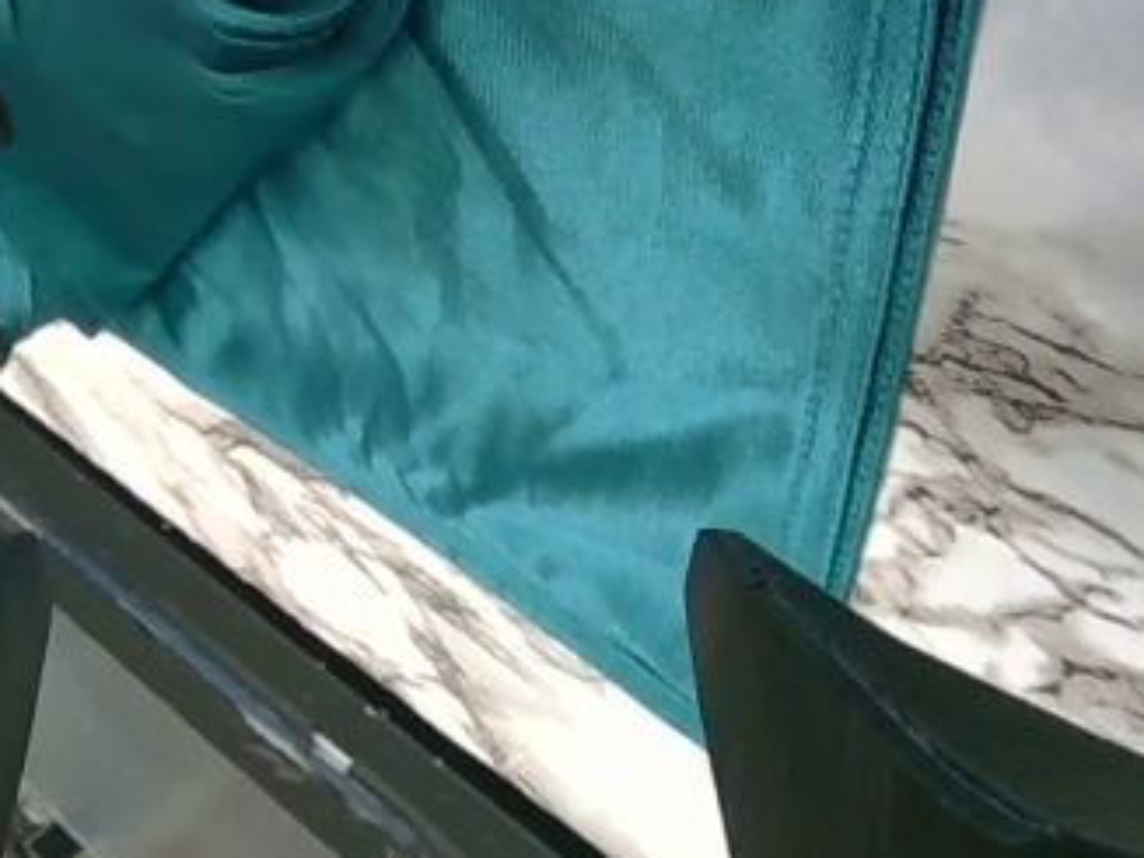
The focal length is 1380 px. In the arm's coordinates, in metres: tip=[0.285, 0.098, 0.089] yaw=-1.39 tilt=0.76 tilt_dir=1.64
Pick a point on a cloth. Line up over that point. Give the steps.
Cloth: at (655, 64)
Going straight down, the gripper lands at: (748, 237)
Offset right in the picture ≈ -0.018 m
Offset up in the picture ≈ 0.020 m
Picture right, in the arm's axes = (cos(yaw), sin(yaw)) = (cos(-1.39), sin(-1.39)) = (0.180, -0.984)
Picture up, in the arm's axes = (-sin(yaw), cos(yaw)) = (0.984, 0.180)
Move = offset right × picture right + offset up × picture up = -0.018 × (0.180, -0.984) + 0.020 × (0.984, 0.180) = (0.016, 0.021) m
New position = tip + move = (0.285, 0.098) + (0.016, 0.021) = (0.301, 0.119) m
Length of the move = √(0.016² + 0.021²) = 0.026 m
Lined up already (within 0.02 m)? 0.026 ≥ 0.02, so no
